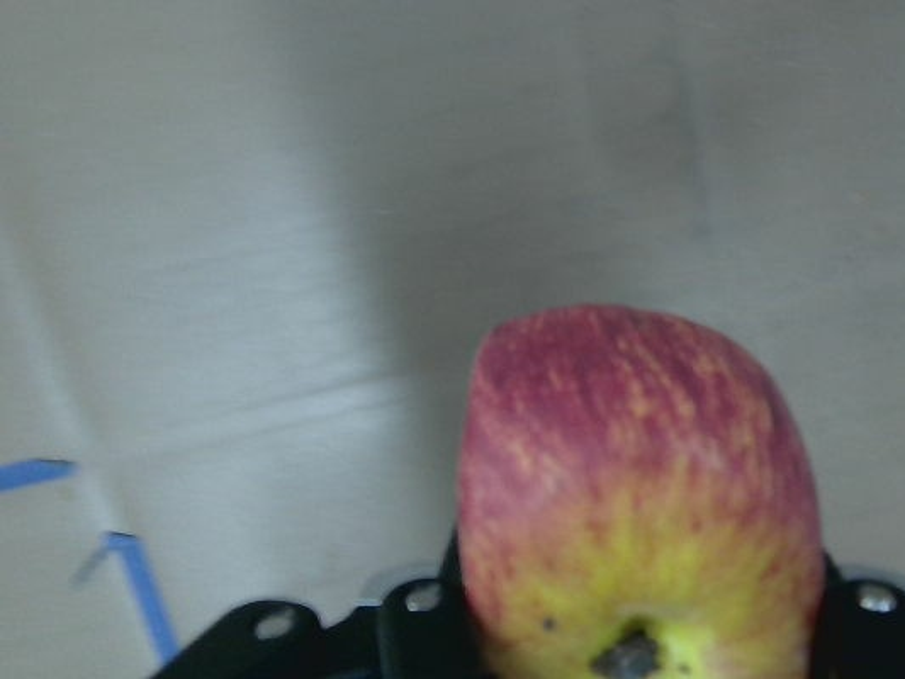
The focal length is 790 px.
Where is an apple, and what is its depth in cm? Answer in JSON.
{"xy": [639, 538], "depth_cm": 10.3}
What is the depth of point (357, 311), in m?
0.282
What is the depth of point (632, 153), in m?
0.267
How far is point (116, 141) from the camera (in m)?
0.267
